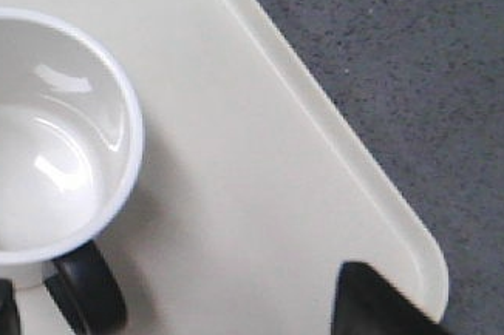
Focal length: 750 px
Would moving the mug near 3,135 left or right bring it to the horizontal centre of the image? right
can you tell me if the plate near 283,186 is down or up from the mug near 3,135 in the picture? down
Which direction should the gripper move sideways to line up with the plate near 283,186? right
